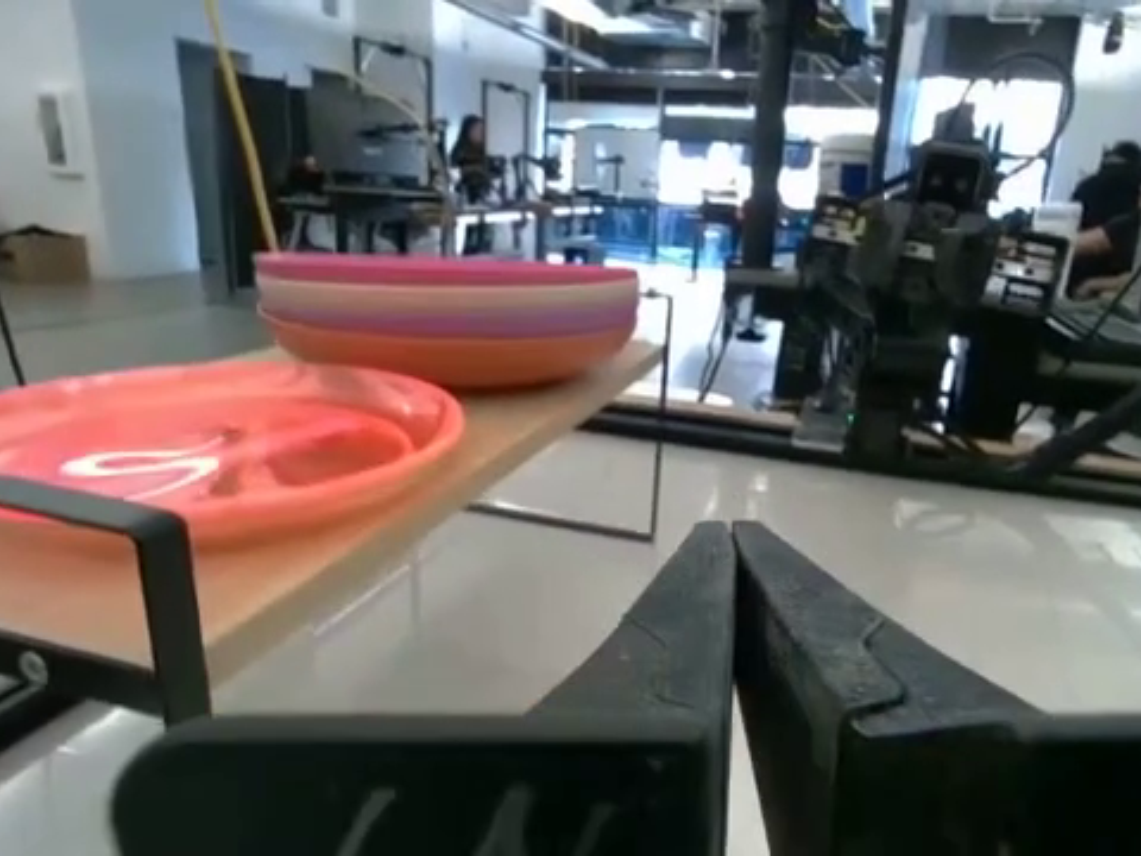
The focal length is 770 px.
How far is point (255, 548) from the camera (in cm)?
20.3
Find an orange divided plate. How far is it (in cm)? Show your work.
Location: (469, 364)
Opposite edges: (283, 349), (611, 355)
Apparent size = √((611 − 283)² + (355 − 349)²) = 328 px
Physical size ≈ 15.3 cm
Depth = focal length × physical size / apparent size = 770 × 15.3 / 328 = 35.9 cm
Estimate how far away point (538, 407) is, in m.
0.358
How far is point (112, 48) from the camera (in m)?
4.925
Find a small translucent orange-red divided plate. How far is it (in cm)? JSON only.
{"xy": [262, 448], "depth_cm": 26.8}
